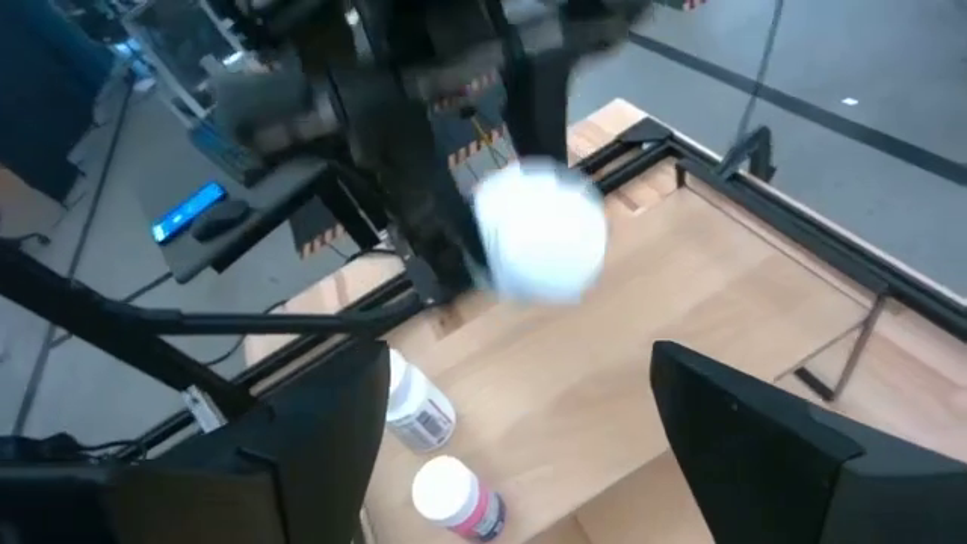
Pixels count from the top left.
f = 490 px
Which one is closer to the lens, the white-capped bottle at column 420, row 414 or the white cap at column 444, row 482, in this image?
A) the white-capped bottle
B) the white cap
Answer: B
Quick one: is the white cap at column 444, row 482 under 3 inches wide?
A) Yes
B) No
Answer: A
